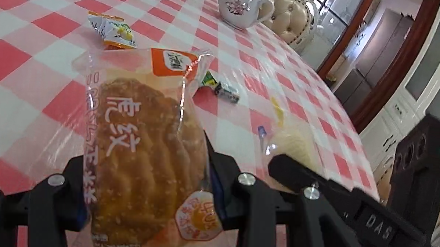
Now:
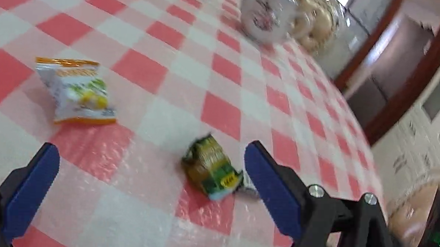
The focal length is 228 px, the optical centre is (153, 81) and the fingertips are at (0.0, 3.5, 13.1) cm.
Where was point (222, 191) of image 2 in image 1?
[208, 88]
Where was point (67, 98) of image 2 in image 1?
[111, 27]
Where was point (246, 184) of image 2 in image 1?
[223, 87]
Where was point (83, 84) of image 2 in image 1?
[118, 23]
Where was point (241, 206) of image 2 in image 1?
[224, 104]
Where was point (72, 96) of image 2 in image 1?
[114, 26]
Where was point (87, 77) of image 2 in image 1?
[119, 21]
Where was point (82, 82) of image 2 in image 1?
[117, 23]
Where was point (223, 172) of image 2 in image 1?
[206, 78]
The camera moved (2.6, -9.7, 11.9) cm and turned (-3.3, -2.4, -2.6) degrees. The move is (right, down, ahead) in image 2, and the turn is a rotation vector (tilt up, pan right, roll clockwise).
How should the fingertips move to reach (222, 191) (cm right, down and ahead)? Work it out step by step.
Same point in image 1: (208, 88)
Lens distortion: too large to triangulate
Depth by eye ≈ 16.3 cm
Right of the camera ≈ 5.6 cm
Down from the camera ≈ 9.0 cm
Offset = (right, down, depth) - fingertips = (5.6, 9.0, 16.3) - (0.0, 3.5, 13.1) = (5.6, 5.5, 3.2) cm
If I closed now, would that point be between the fingertips? no
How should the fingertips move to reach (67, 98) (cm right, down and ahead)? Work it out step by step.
Same point in image 1: (111, 27)
Lens distortion: small
With the camera's turn undone = (111, 27) rotated by (3.3, 2.4, 2.6) degrees = (123, 12)
Parallax in y = 12 - 98 = -86 px
Pixels from centre = 12 - 81 = -69 px
Depth = (focal length * move down - pixels from centre * move ahead) / parallax = (228 * (-9.7) - (-69) * 11.9) / (-86) = (-2211.6 - (-821.1)) / (-86) = -1390.5 / (-86) = 16.2 cm
Right of the camera ≈ -6.4 cm
Down from the camera ≈ 1.2 cm
Offset = (right, down, depth) - fingertips = (-6.4, 1.2, 16.2) - (0.0, 3.5, 13.1) = (-6.4, -2.3, 3.1) cm
If I closed now, would that point be between the fingertips? no
